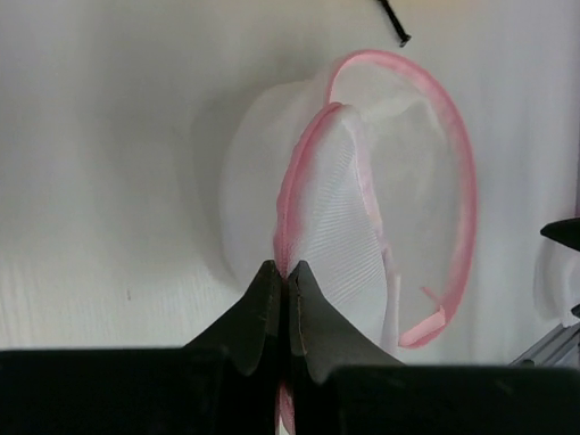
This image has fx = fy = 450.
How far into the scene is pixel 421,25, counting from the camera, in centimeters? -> 43.7 cm.
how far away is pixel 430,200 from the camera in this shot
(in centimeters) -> 45.5 cm.
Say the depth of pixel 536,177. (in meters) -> 0.642 m.
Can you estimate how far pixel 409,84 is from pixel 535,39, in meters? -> 0.301 m.
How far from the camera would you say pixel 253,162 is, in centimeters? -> 31.3 cm.
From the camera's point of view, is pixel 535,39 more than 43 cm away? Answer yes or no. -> Yes.
